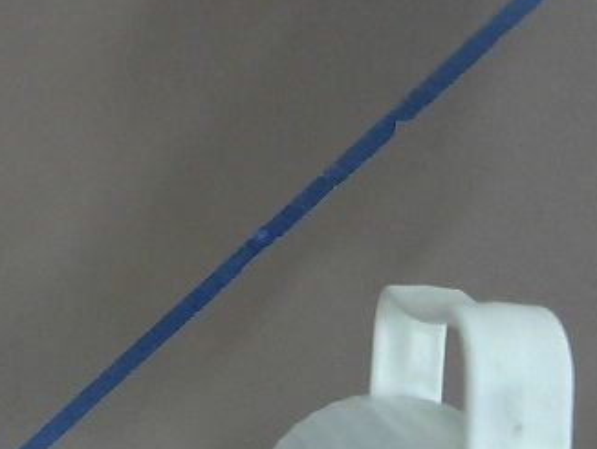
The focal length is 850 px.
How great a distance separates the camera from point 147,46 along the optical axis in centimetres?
38.7

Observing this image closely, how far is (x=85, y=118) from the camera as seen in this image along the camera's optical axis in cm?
39.4

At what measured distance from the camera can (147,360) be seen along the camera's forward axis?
419mm

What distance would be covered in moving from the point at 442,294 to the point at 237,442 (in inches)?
9.03

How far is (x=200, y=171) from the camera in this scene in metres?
0.398

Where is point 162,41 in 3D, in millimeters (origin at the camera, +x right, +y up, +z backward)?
(-62, 83, -386)

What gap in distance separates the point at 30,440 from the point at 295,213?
0.599 feet

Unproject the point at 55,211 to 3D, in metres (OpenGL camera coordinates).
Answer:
(-0.117, 0.006, -0.403)

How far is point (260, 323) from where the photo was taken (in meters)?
0.413

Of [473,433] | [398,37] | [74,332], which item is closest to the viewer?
[473,433]

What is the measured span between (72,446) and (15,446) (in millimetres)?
30

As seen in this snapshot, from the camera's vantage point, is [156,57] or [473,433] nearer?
[473,433]

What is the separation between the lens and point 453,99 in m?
0.390

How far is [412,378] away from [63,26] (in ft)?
0.787

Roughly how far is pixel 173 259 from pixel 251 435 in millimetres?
99

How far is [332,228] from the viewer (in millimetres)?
403

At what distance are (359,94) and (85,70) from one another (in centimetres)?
12.6

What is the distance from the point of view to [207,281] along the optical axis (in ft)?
1.343

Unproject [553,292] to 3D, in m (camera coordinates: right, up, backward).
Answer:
(0.119, -0.032, -0.408)

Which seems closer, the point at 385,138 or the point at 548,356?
the point at 548,356

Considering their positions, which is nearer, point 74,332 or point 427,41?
point 427,41

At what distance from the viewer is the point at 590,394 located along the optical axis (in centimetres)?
41.8

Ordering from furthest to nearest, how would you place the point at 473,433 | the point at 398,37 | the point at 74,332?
the point at 74,332
the point at 398,37
the point at 473,433
